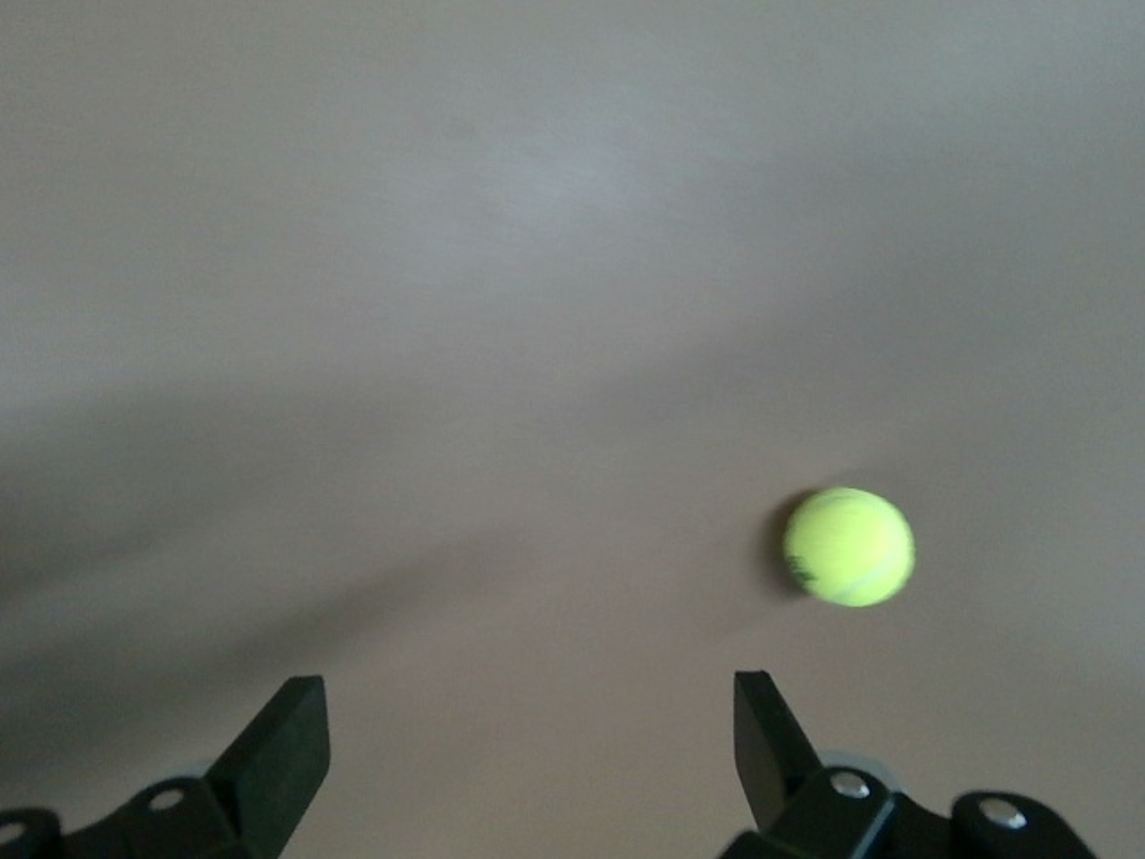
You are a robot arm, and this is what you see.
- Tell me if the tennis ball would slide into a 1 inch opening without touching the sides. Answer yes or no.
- no
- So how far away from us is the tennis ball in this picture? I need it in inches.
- The range from the camera to the tennis ball is 15.0 inches.
